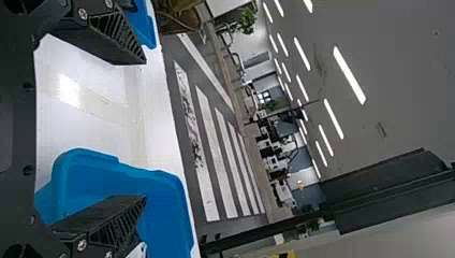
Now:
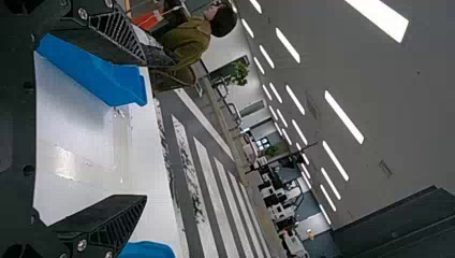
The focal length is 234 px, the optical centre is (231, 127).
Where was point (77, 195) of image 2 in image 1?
[98, 127]
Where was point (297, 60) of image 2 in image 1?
[310, 10]
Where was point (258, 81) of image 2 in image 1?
[265, 30]
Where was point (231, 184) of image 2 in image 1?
[230, 134]
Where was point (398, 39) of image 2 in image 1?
out of view
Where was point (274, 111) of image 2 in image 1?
[279, 64]
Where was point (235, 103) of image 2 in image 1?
[239, 53]
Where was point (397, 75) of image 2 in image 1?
[413, 35]
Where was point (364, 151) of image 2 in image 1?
[364, 111]
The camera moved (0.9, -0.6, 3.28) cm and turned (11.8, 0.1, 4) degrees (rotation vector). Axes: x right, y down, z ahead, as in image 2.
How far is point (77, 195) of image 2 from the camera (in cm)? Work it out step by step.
Same point in image 1: (98, 127)
Lens distortion: small
Corrected for the turn = (98, 127) rotated by (-11.8, -0.1, -4) degrees = (96, 186)
Shift in x = 96 - 77 = 19 px
Pixels from centre = 96 - 231 = -135 px
Depth = (focal length * move right - pixels from centre * move ahead) / shift = (234 * 0.9 - (-135) * 3.28) / 19 = (210.6 - (-442.8)) / 19 = 653.4 / 19 = 34.4 cm
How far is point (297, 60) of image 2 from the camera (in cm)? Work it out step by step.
Same point in image 1: (310, 10)
Lens distortion: small
Corrected for the turn = (310, 10) rotated by (-11.8, -0.1, -4) degrees = (297, 61)
Shift in y = 61 - 60 = 1 px, too small to triangulate
Depth by eye: about 532.4 cm
